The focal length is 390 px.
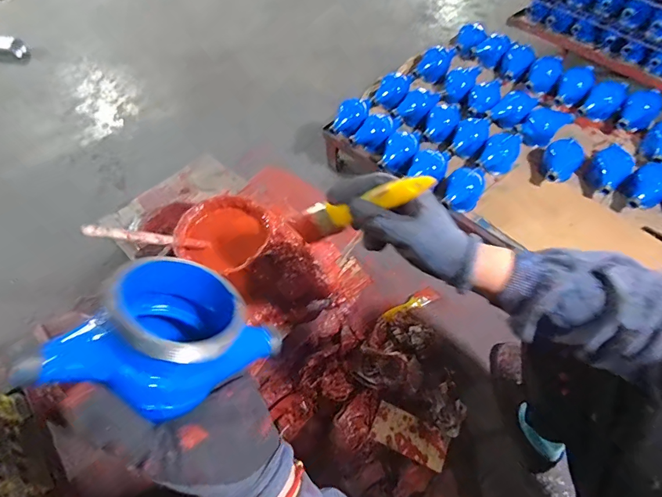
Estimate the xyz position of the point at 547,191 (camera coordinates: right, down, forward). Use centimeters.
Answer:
(57.3, -15.1, 102.2)

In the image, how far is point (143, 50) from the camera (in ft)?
6.14

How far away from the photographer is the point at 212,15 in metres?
1.81

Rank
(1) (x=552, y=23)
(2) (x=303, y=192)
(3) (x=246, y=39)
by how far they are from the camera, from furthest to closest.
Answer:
(3) (x=246, y=39) > (1) (x=552, y=23) > (2) (x=303, y=192)

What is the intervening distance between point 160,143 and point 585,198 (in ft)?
5.13

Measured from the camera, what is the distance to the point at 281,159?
1402 millimetres

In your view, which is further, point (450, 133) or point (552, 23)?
point (552, 23)

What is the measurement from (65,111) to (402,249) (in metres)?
1.80

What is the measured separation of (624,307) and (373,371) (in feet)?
1.84

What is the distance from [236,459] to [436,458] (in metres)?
0.67

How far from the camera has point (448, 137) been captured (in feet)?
3.68

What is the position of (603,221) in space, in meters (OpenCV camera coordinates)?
(0.691, -0.069, 0.983)

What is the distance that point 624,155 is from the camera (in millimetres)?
986

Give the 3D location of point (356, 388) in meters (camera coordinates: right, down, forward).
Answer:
(0.054, 0.298, 0.826)

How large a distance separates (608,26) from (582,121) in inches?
17.80

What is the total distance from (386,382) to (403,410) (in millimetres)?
73

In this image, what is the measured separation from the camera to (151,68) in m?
1.89

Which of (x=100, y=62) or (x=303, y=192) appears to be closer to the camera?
(x=303, y=192)

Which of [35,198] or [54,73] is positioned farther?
[54,73]

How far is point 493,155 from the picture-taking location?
104.6cm

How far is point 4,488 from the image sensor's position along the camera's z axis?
62.5 centimetres

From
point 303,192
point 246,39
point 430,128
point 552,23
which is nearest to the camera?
point 303,192

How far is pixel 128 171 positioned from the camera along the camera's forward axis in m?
1.57
